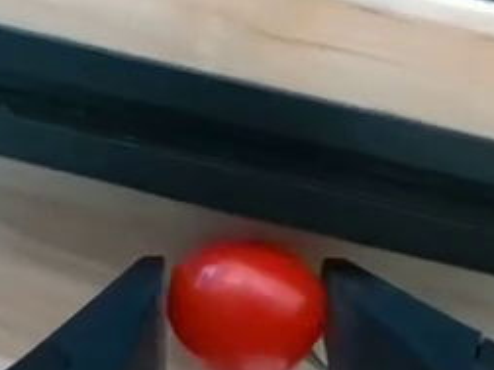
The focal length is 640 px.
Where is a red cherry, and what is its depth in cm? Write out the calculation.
Pixel: (247, 312)
Edge pixels: (194, 253), (301, 360)
Size in the image = √((301 - 194)² + (360 - 253)²) = 151 px
Real size ≈ 2.5 cm
Depth = focal length × real size / size in the image = 640 × 2.5 / 151 = 10.6 cm
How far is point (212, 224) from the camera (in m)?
0.12
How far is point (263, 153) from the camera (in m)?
0.10
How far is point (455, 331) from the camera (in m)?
0.08
